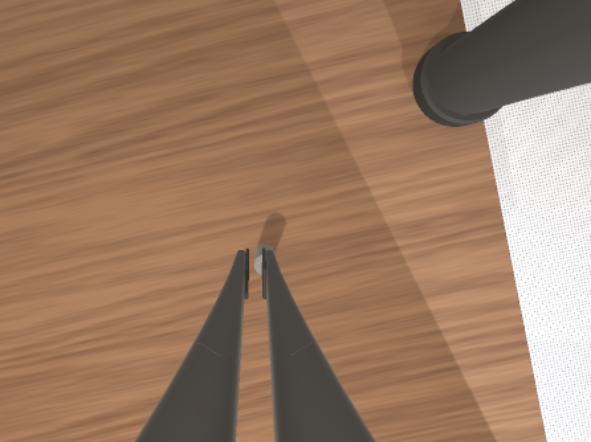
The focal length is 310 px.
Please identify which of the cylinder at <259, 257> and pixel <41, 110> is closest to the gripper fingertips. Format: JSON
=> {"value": "cylinder at <259, 257>"}
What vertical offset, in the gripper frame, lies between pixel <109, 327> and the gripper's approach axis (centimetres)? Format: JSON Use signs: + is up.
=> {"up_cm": -17.8}
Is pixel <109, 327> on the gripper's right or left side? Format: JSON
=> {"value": "left"}
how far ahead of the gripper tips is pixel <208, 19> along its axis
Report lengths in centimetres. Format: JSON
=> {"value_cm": 25.0}
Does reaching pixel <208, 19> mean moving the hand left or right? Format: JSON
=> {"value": "left"}
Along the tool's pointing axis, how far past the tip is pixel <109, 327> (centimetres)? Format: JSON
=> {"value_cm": 17.4}
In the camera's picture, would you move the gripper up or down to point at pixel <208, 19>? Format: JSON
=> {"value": "up"}
